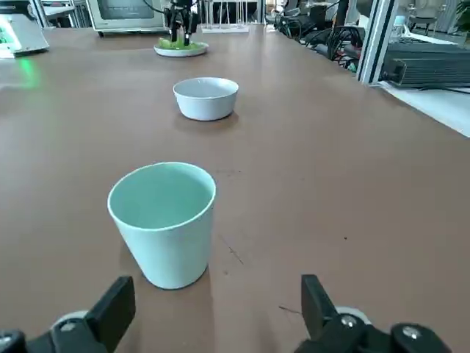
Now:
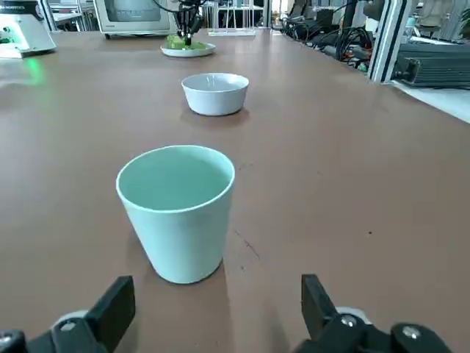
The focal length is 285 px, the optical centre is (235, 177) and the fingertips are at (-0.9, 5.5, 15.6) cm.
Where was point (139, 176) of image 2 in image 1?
[130, 194]
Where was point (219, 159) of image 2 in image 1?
[203, 176]
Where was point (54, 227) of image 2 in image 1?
[53, 234]
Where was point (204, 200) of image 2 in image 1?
[189, 216]
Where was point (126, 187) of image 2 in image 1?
[117, 206]
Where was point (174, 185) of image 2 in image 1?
[164, 199]
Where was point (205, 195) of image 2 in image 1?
[190, 210]
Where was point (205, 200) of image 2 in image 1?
[190, 217]
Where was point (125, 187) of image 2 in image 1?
[116, 205]
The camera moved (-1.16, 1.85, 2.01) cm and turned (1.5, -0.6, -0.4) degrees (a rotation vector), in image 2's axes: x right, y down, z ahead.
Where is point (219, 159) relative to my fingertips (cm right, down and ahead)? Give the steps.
In image 1: (203, 176)
Lens distortion: small
With the camera's turn undone = (203, 176) rotated by (-1.5, 0.6, 0.4) degrees = (206, 183)
Disparity in y = 183 − 159 = 24 px
Pixels from centre = 183 − 177 = 6 px
Depth = (focal length × move down − pixels from centre × move ahead) ÷ disparity = (285 × 1.85 − 6 × 2.01) ÷ 24 = (527.25 − 12.06) ÷ 24 = 515.19 ÷ 24 = 21.5 cm
Right of the camera = (x − centre x) × depth ÷ focal length = (219 − 235) × 21.5 ÷ 285 = -1.2 cm
Down from the camera = (y − centre y) × depth ÷ focal length = (159 − 177) × 21.5 ÷ 285 = -1.4 cm
Offset = (right, down, depth) − fingertips = (-1.2, -1.4, 21.5) − (-0.9, 5.5, 15.6) = (-0.3, -6.9, 5.9) cm
Between the fingers? no
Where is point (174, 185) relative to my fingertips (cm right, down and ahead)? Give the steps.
In image 1: (164, 199)
Lens distortion: small
With the camera's turn undone = (164, 199) rotated by (-1.5, 0.6, 0.4) degrees = (167, 206)
Disparity in y = 206 − 185 = 21 px
Pixels from centre = 206 − 177 = 29 px
Depth = (focal length × move down − pixels from centre × move ahead) ÷ disparity = (285 × 1.85 − 29 × 2.01) ÷ 21 = (527.25 − 58.29) ÷ 21 = 468.96 ÷ 21 = 22.3 cm
Right of the camera = (x − centre x) × depth ÷ focal length = (174 − 235) × 22.3 ÷ 285 = -4.8 cm
Down from the camera = (y − centre y) × depth ÷ focal length = (185 − 177) × 22.3 ÷ 285 = 0.6 cm
Offset = (right, down, depth) − fingertips = (-4.8, 0.6, 22.3) − (-0.9, 5.5, 15.6) = (-3.9, -4.9, 6.7) cm
Between the fingers? no
